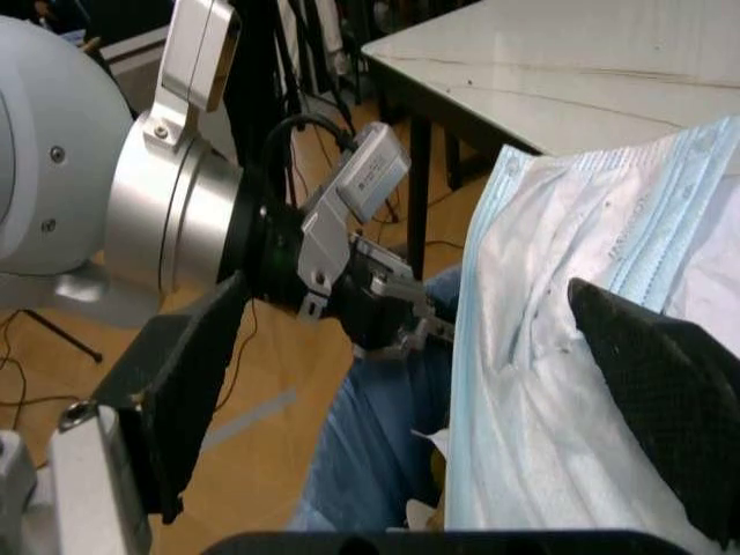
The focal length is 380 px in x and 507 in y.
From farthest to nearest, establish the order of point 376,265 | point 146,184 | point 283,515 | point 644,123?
1. point 283,515
2. point 644,123
3. point 376,265
4. point 146,184

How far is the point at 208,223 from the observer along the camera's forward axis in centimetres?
20.8

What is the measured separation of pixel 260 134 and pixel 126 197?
118.7 cm

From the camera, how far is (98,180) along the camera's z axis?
7.70 inches

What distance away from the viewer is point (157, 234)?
0.665 feet

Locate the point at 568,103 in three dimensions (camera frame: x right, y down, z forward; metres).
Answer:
(0.211, -0.135, 0.391)

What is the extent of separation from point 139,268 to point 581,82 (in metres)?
0.450

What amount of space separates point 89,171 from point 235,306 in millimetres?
140

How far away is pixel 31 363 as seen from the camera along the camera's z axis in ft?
5.146

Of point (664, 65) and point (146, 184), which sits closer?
point (146, 184)

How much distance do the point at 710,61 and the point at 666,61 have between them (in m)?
0.036

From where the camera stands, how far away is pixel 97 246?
212 mm

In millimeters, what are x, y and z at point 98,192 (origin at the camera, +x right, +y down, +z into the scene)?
(-142, -33, 197)

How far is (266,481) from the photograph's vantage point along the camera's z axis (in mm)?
1060

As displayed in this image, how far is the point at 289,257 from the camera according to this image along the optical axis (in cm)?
22.2

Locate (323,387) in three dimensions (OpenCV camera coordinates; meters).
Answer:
(-0.143, 0.278, 1.236)

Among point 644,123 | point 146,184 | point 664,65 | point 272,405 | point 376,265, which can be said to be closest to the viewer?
point 146,184

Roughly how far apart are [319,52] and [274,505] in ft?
8.486

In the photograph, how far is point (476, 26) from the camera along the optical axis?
26.82 inches

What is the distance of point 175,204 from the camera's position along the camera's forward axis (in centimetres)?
20.2

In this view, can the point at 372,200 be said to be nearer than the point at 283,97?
Yes

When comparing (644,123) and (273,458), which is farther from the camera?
(273,458)

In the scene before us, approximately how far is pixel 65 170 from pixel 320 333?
1.220 m
